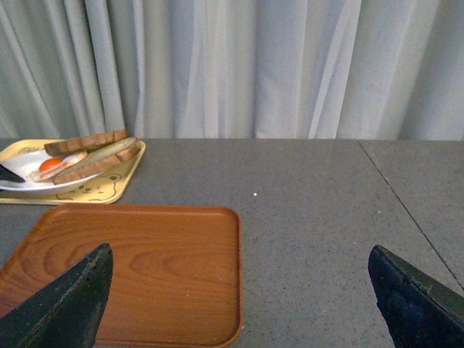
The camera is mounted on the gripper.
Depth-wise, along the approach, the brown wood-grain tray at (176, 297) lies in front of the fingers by 17.1 cm.
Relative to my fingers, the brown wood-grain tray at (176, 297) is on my left.
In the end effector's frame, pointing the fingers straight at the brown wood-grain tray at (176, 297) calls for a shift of 5.4 cm to the left and 22.6 cm down.
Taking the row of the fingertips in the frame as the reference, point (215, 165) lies above it.
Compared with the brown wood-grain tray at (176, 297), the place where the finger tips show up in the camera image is higher.
